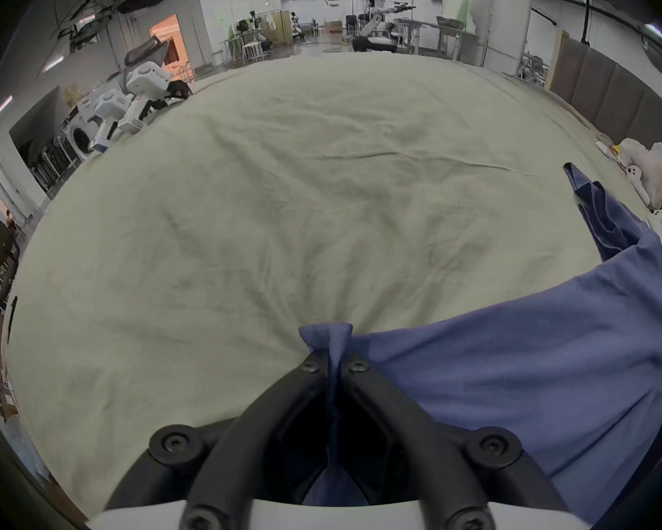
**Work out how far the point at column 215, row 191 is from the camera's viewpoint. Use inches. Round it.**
6

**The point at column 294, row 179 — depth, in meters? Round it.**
0.16

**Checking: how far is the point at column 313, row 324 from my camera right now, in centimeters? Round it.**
10

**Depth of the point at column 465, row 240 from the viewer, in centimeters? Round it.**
12

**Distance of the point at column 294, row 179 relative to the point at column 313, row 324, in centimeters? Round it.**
11

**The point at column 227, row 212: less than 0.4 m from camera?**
Yes.

